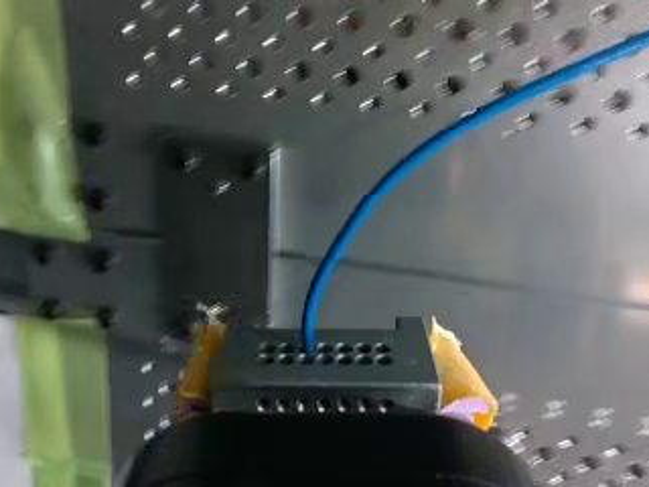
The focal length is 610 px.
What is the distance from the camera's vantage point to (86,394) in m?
0.315

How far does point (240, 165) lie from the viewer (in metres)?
0.258

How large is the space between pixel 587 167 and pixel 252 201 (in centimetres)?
13.4

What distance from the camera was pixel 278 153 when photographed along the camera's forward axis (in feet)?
0.841

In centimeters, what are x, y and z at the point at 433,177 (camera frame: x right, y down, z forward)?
(4.4, -2.7, 24.8)

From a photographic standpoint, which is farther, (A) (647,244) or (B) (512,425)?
(B) (512,425)

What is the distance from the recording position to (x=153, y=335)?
0.296m

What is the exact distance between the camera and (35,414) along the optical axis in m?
0.326

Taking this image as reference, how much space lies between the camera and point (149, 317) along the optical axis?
0.293 meters

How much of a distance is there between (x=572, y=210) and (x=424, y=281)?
6.5cm

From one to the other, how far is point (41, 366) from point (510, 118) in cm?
25.7

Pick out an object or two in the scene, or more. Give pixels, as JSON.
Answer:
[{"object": "blue cable", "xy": [451, 130]}, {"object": "connector", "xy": [327, 376]}]

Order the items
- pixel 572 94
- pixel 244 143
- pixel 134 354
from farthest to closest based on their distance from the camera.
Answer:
pixel 134 354
pixel 244 143
pixel 572 94

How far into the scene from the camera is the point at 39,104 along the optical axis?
0.266 m

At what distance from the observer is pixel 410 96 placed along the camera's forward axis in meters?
0.240

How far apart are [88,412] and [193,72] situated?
7.35 inches

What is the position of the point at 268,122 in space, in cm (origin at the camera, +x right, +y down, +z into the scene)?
(-2.3, -5.0, 25.3)

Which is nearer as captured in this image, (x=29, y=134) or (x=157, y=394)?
(x=29, y=134)
